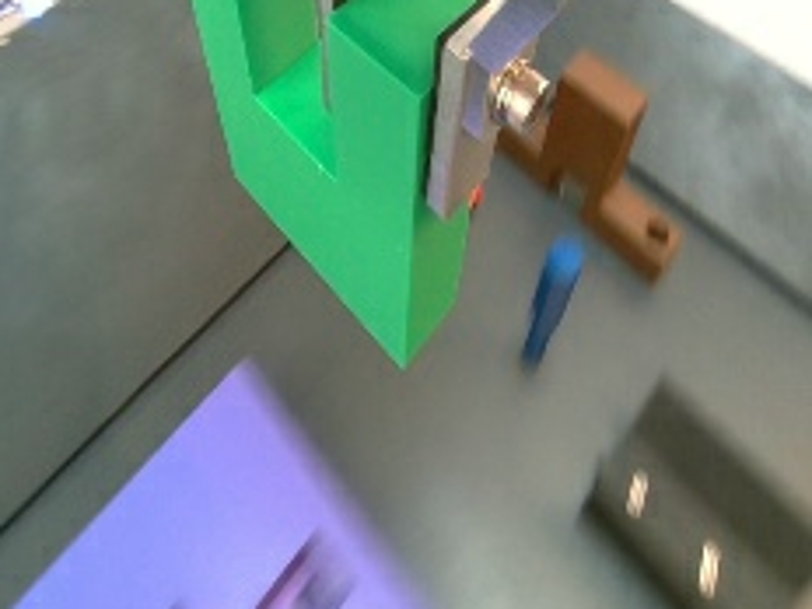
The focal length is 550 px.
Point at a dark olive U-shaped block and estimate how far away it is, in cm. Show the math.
Location: (722, 526)
Opposite edges: (663, 585), (765, 484)
Size in the image = √((765 - 663)² + (585 - 484)²) = 144 px
Actual size ≈ 8.7 cm
Depth = focal length × actual size / size in the image = 550 × 8.7 / 144 = 33.2 cm
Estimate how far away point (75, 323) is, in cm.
39.3
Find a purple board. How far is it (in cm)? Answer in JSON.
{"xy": [194, 544], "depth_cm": 31.9}
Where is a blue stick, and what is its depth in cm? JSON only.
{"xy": [554, 299], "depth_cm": 35.9}
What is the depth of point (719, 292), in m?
0.446
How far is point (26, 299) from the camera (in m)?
0.376
